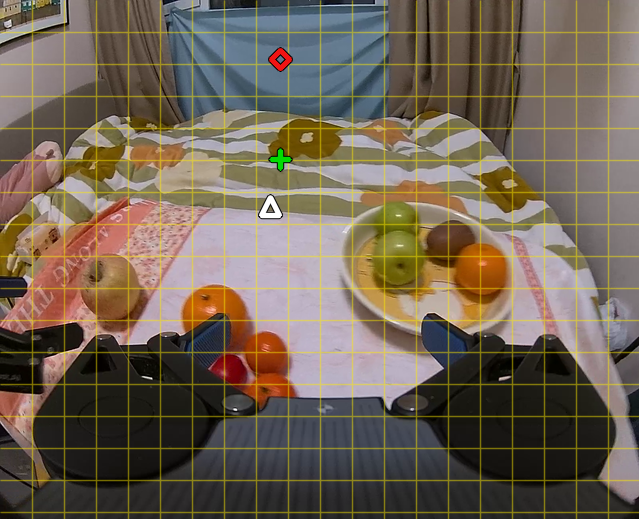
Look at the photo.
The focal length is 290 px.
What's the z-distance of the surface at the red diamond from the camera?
about 50.7 inches
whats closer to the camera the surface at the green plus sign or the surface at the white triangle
the surface at the white triangle
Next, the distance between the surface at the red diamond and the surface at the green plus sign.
about 29.7 inches
